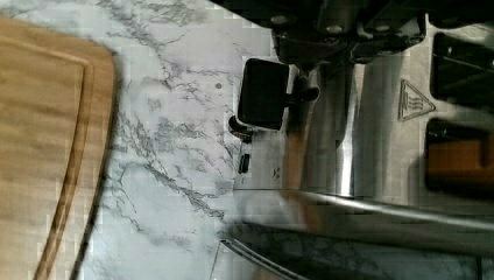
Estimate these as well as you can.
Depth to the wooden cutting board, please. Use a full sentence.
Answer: The camera is separated from the wooden cutting board by 303 mm.
